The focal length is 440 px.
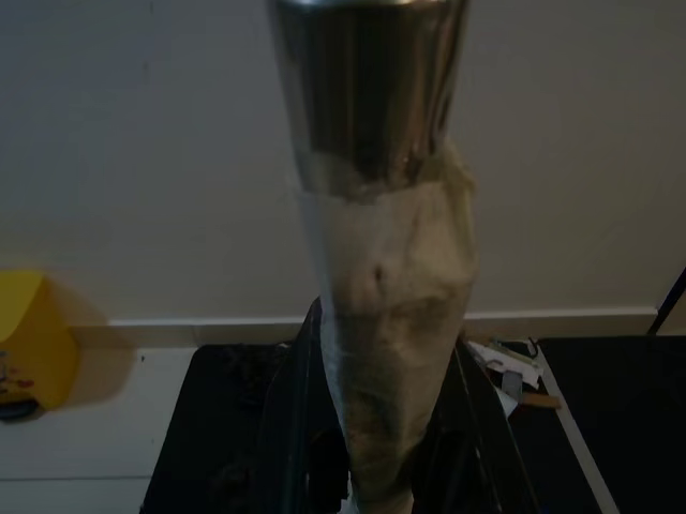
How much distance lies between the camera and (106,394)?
908 millimetres

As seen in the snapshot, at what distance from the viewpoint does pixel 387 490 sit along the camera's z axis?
71 mm

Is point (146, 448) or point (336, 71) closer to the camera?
point (336, 71)

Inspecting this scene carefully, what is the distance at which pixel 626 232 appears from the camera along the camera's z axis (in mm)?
836

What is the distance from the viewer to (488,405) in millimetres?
68

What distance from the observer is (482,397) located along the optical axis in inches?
2.73

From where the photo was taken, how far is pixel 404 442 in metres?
0.063

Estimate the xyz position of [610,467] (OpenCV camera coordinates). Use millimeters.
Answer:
(475, 381, 782)

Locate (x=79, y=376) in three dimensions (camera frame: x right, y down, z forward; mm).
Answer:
(-580, 262, 944)

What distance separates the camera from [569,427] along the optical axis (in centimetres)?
83.5

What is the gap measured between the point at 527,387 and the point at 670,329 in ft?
1.321

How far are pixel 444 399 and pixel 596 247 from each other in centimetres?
92.0

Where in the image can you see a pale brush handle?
[392, 299]

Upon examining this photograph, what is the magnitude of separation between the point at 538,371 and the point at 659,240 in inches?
13.88

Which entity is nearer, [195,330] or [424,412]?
[424,412]

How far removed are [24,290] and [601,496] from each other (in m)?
1.124

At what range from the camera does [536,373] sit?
0.926 meters
